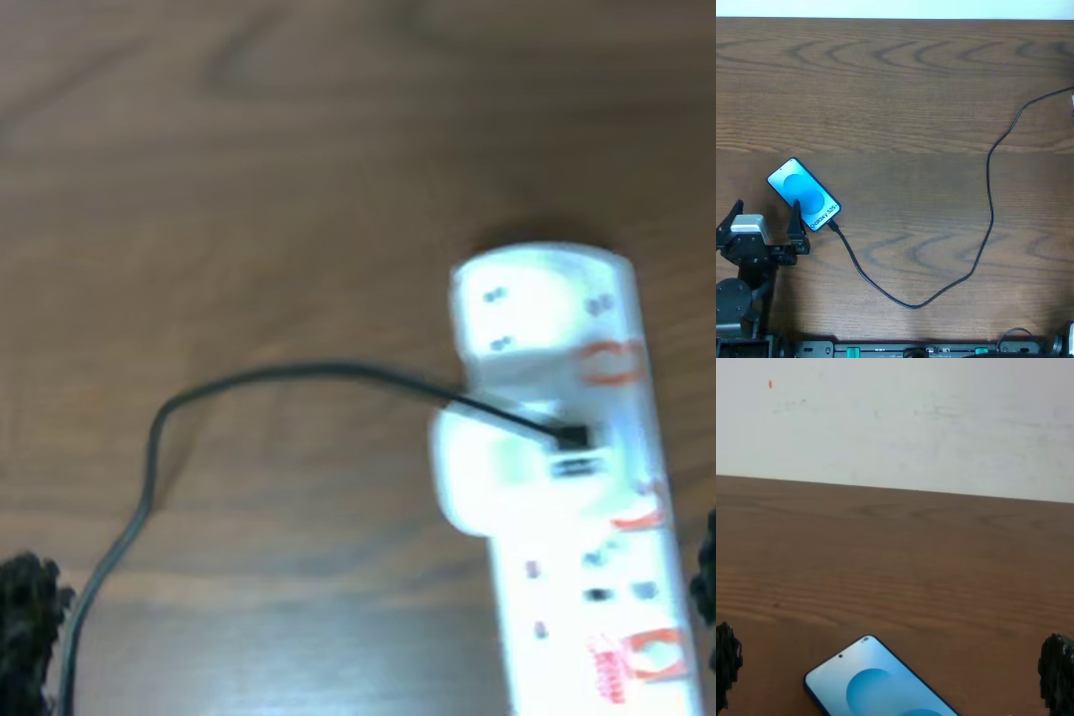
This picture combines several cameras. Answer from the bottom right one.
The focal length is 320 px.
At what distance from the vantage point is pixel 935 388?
0.53 m

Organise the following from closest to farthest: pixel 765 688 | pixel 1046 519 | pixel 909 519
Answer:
pixel 765 688 < pixel 909 519 < pixel 1046 519

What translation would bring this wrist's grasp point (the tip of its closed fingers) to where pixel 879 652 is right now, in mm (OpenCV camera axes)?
(-11, 67, 187)

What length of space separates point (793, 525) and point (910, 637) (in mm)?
256

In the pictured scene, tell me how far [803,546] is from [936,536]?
19.1 centimetres

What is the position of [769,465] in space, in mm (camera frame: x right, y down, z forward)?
(-233, -132, 594)

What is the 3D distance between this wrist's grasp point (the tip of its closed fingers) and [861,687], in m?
0.18

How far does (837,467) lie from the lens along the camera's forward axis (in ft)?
1.96

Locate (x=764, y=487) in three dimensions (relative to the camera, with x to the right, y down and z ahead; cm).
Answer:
(-23.3, -8.8, 57.0)

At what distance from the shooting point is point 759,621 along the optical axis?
12.27 inches

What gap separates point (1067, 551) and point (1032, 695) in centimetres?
27.2

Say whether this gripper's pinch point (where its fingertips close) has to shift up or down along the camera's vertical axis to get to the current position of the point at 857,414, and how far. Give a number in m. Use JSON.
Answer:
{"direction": "up", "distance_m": 0.243}

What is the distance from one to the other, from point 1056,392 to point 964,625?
43.6 centimetres

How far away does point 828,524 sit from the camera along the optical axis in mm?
481

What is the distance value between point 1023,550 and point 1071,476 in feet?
0.81

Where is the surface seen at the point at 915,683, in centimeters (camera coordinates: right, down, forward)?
(1.6, 11.8, 26.0)

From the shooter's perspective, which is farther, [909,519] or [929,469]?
[929,469]

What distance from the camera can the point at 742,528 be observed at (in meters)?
0.45

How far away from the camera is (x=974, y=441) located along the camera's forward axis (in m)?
0.58

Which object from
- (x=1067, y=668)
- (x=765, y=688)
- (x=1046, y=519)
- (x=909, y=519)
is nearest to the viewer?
(x=1067, y=668)

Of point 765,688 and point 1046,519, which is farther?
point 1046,519

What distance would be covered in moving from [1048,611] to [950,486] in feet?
1.05

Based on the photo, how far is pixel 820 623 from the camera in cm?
31.7

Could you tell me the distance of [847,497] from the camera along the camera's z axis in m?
0.57

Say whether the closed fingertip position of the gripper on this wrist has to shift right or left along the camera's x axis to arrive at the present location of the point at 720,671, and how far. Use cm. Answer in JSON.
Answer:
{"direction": "left", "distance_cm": 4.7}

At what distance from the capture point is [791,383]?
0.52m

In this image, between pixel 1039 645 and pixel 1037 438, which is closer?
pixel 1039 645
